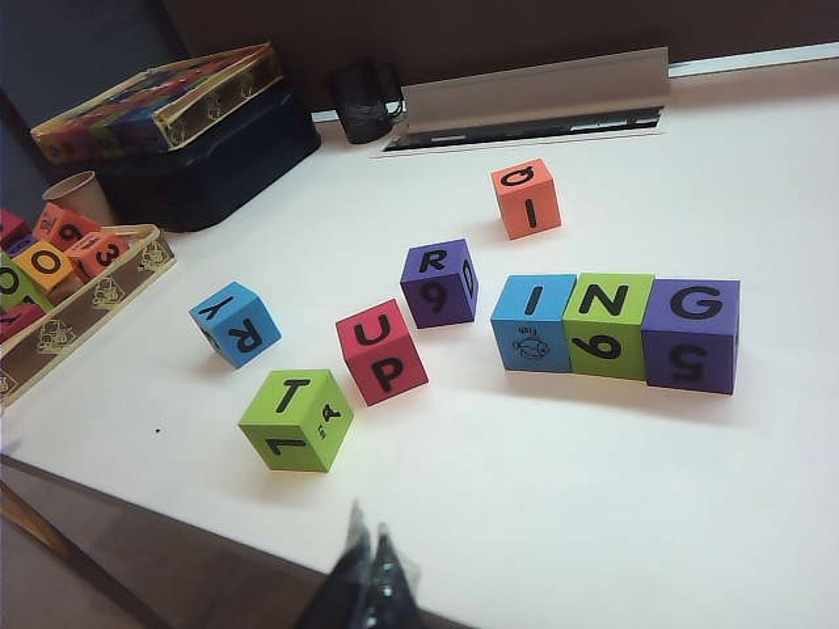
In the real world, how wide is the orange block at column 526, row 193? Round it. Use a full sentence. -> To grasp the orange block at column 526, row 193, the gripper must open about 5 cm.
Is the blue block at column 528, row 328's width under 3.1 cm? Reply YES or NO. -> NO
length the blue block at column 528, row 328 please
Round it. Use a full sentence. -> The span of the blue block at column 528, row 328 along its longest direction is 7 cm.
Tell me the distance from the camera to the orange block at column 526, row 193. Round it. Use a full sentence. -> Seen from the camera, the orange block at column 526, row 193 lies at a depth of 55 cm.
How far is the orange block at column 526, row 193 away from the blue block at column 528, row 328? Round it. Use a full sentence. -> Going straight from the orange block at column 526, row 193 to the blue block at column 528, row 328 covers 19 cm.
